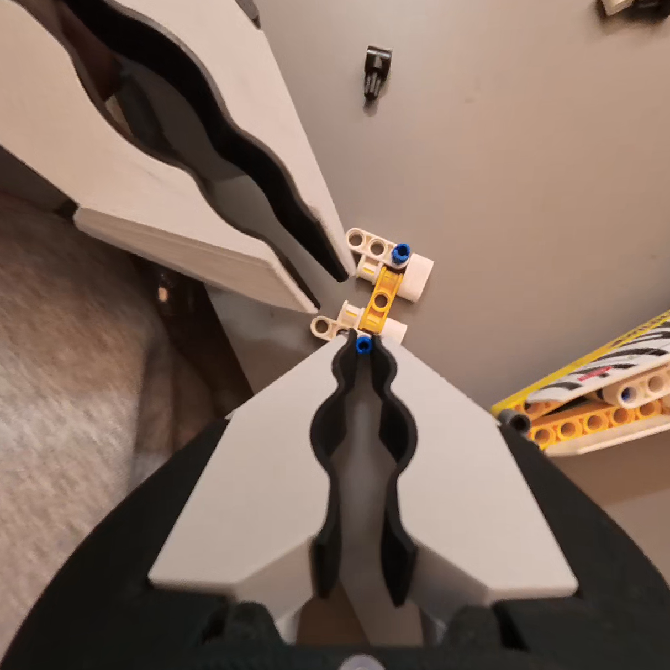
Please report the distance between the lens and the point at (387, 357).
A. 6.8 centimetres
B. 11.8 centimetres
B
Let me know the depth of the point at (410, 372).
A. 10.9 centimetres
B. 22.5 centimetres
A
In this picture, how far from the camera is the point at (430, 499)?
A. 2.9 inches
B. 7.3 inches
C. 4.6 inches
A
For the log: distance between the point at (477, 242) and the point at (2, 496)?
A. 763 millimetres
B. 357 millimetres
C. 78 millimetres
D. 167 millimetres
D
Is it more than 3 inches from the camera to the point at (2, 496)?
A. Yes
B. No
A
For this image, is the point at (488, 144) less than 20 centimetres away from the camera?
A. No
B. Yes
B
